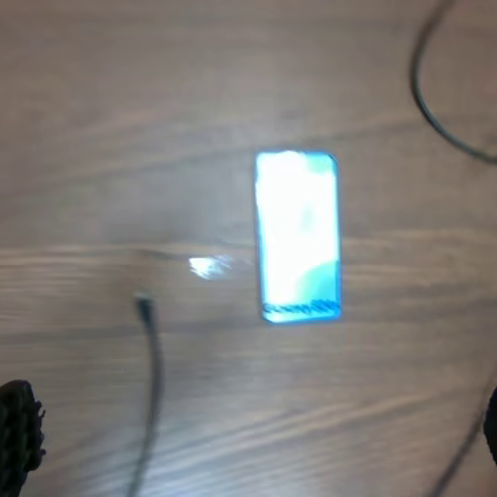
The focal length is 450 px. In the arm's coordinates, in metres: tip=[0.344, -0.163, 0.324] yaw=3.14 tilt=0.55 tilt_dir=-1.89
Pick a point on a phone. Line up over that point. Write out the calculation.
Phone: pixel (296, 184)
Where the gripper would land: (187, 306)
Offset right in the image ≈ 0.098 m
Offset up in the image ≈ 0.115 m
Image right, in the arm's axes = (cos(yaw), sin(yaw)) = (cos(3.14), sin(3.14)) = (-1.000, 0.002)
Image up, in the arm's axes = (-sin(yaw), cos(yaw)) = (-0.002, -1.000)
Move = offset right · image right + offset up · image up = 0.098 · (-1.000, 0.002) + 0.115 · (-0.002, -1.000) = (-0.098, -0.115) m
New position = tip + move = (0.344, -0.163) + (-0.098, -0.115) = (0.246, -0.278) m
Distance to move = √((-0.098)² + (-0.115)²) = 0.151 m
Lined up before the move (within 0.02 m)? 0.151 ≥ 0.02, so no
